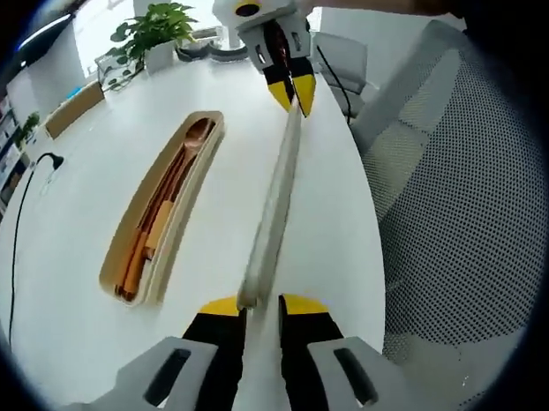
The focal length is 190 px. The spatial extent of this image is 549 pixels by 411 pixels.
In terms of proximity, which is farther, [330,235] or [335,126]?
[335,126]

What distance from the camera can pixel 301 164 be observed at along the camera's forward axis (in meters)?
0.20

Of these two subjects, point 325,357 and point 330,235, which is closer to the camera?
point 325,357

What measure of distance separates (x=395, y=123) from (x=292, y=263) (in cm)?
22.6

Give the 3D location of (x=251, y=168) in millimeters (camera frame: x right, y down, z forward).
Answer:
(-24, -39, 193)

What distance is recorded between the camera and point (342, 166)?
0.21 metres

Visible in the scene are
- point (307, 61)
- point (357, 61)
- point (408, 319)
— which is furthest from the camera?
point (357, 61)

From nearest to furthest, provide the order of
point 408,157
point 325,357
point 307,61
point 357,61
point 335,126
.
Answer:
point 325,357, point 307,61, point 408,157, point 335,126, point 357,61

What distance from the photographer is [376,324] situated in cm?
11.2

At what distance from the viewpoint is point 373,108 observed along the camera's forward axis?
219 mm

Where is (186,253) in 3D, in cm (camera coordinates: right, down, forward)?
(-7.1, 3.9, 13.5)

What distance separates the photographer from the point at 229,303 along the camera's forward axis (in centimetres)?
9.0

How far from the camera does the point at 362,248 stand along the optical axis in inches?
5.93

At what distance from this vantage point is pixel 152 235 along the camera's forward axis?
12.8 cm

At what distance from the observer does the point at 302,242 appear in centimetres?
15.1

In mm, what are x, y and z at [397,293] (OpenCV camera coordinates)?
(120, 84, 137)

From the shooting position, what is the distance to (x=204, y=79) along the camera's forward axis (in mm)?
382

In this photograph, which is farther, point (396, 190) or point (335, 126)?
point (335, 126)

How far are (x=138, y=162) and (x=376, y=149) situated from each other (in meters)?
0.33

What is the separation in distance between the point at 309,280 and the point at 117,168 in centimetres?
27.3

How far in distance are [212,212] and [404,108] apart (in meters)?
0.27

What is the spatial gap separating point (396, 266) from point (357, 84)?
1.59m

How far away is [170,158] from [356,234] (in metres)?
0.20
